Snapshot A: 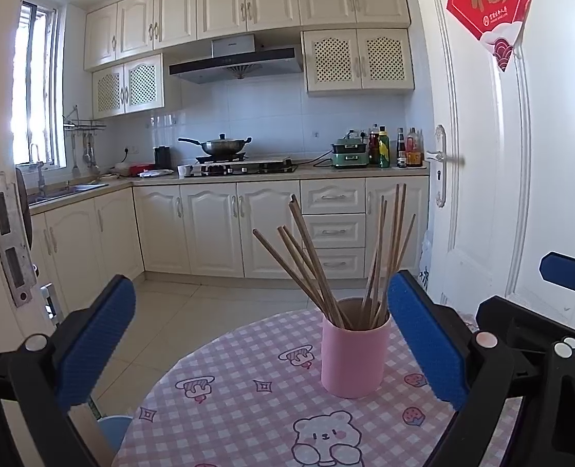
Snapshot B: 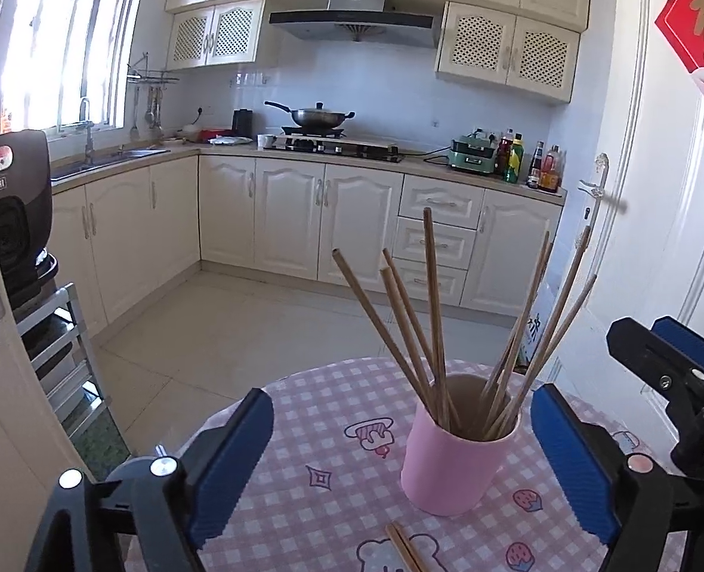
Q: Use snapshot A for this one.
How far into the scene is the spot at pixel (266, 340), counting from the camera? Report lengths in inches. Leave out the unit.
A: 19.2
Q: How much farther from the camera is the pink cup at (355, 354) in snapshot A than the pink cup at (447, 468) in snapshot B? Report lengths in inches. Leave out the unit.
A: 3.5
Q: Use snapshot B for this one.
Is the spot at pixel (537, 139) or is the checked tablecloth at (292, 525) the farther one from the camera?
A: spot at pixel (537, 139)
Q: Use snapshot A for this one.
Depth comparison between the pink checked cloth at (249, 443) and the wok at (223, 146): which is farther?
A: wok
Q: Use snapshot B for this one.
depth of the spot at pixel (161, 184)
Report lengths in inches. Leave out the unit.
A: 66.5
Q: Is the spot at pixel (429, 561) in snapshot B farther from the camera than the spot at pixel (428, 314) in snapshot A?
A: Yes.
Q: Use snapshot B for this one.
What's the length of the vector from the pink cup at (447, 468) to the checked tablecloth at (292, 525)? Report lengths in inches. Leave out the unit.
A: 5.5
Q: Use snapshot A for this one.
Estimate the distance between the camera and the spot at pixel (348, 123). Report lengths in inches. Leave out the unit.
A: 89.8
